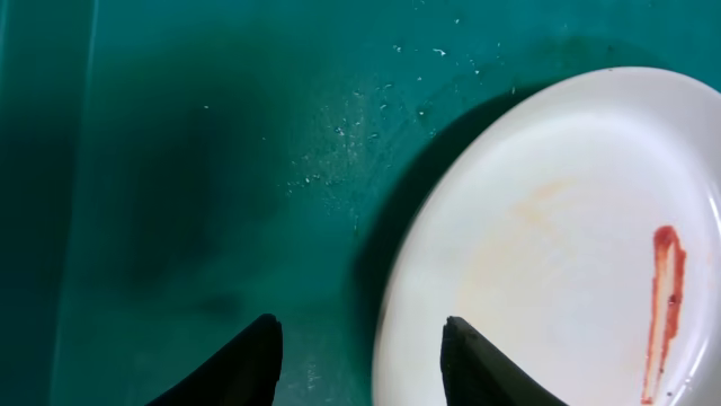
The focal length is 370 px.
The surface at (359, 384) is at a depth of 12.8 centimeters.
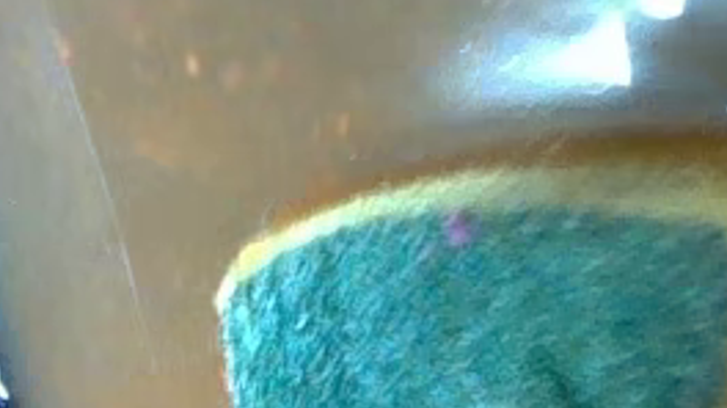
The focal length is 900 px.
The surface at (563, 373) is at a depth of 8.6 centimeters.
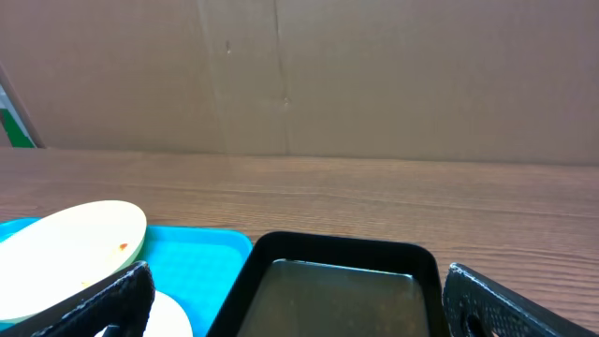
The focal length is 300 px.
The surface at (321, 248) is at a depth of 34.5 centimeters.
